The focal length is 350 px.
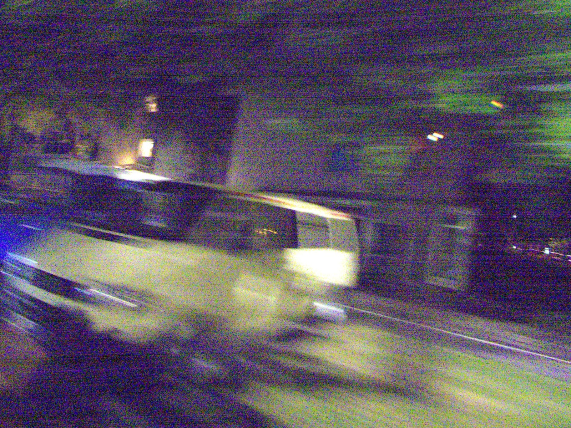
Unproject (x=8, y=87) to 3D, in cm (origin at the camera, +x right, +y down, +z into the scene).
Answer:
(-794, -349, 976)

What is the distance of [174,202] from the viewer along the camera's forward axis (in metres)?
4.69

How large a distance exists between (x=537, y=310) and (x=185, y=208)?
12067 millimetres

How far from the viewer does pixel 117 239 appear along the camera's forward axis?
287 centimetres

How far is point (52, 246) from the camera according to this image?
9.50 feet

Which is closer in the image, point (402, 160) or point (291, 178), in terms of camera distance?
point (402, 160)

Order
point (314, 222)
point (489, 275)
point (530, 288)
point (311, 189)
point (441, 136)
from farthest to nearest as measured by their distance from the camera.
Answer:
point (489, 275), point (530, 288), point (311, 189), point (314, 222), point (441, 136)

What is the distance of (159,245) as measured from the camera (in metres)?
2.77

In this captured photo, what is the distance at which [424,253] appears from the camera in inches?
122

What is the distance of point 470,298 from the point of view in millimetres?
12829

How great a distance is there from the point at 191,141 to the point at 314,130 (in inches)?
638

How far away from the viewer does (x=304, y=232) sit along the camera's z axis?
15.1 feet

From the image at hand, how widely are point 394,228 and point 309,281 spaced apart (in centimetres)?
1024

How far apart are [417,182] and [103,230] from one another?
2.80m

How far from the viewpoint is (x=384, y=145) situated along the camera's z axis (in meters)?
5.21

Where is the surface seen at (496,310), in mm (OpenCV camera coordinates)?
(6285, 2787, 10773)

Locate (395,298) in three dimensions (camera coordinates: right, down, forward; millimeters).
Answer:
(3268, 2434, 10685)

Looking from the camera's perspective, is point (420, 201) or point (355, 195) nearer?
point (420, 201)

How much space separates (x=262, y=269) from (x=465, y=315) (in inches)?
307

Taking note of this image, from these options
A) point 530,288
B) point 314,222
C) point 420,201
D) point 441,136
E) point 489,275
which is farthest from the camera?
point 489,275

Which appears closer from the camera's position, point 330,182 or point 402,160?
point 402,160

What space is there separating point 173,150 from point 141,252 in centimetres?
2044

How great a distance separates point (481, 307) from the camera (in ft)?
36.1
